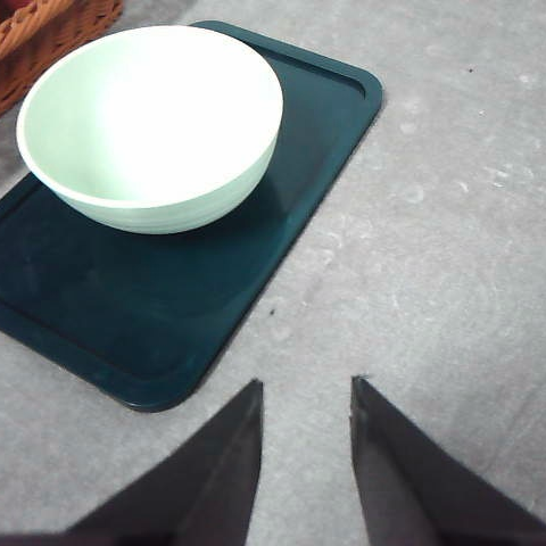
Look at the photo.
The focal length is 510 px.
### Would you say the bowl at (150, 125) is wider than 240 millimetres?
no

### Looking at this photo, is the bowl at (150, 125) or the tray at (132, 312) farther from where the picture was taken? Tell me briefly.
Probably the bowl.

